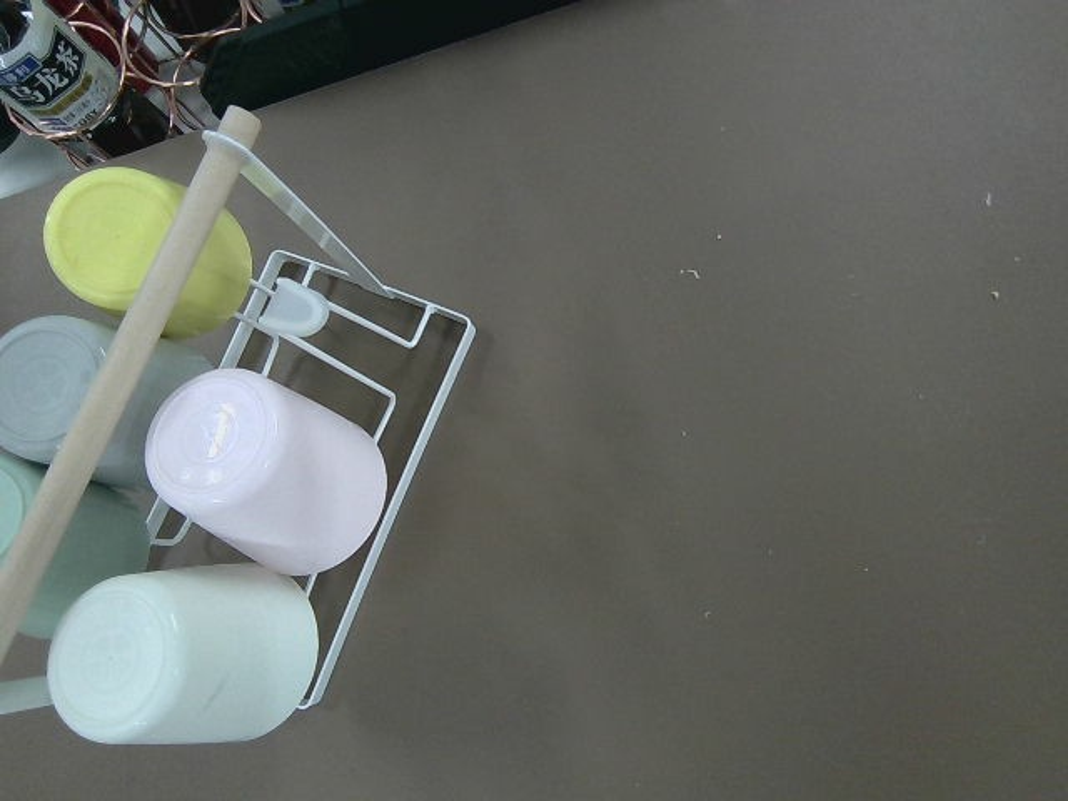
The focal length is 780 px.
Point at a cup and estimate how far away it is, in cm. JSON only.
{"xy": [257, 463], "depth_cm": 28.1}
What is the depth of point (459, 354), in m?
0.444
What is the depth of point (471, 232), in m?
0.463
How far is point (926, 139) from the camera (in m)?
0.437
